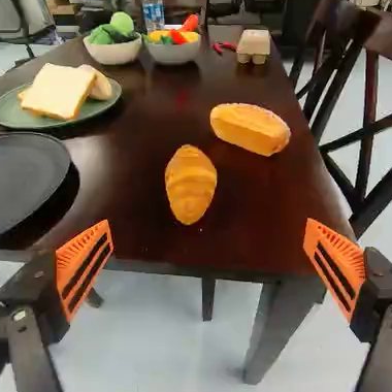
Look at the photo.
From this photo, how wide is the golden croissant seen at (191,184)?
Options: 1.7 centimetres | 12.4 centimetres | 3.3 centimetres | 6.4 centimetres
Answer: 6.4 centimetres
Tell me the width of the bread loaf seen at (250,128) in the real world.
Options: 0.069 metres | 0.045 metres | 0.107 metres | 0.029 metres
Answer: 0.069 metres
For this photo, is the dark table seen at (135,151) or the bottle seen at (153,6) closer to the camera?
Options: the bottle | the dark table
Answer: the dark table
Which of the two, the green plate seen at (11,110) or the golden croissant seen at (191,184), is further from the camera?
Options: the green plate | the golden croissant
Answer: the green plate
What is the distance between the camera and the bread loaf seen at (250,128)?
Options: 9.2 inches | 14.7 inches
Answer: 14.7 inches
